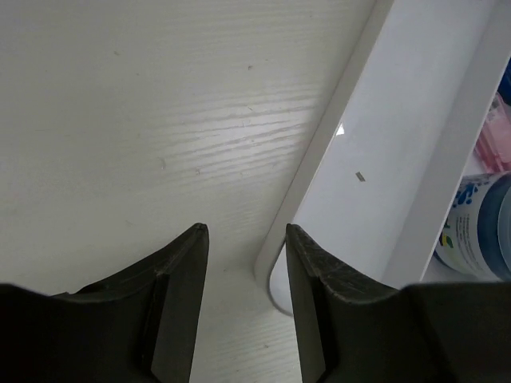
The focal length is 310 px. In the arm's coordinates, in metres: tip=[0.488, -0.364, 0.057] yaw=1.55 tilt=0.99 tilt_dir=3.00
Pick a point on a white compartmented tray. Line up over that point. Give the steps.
White compartmented tray: pixel (375, 183)
Going straight down, the gripper lands at: (236, 228)
Error right in the picture ≈ 0.088 m
Error up in the picture ≈ 0.028 m
Picture right, in the arm's axes = (cos(yaw), sin(yaw)) = (cos(1.55), sin(1.55)) = (0.021, 1.000)
Picture up, in the arm's axes = (-sin(yaw), cos(yaw)) = (-1.000, 0.021)
Move = error right · picture right + error up · picture up = 0.088 · (0.021, 1.000) + 0.028 · (-1.000, 0.021) = (-0.026, 0.089) m
Target = tip + move = (0.488, -0.364) + (-0.026, 0.089) = (0.462, -0.275) m
Length of the move = √((-0.026)² + 0.089²) = 0.093 m
Already lined up (within 0.02 m)? 0.093 ≥ 0.02, so no
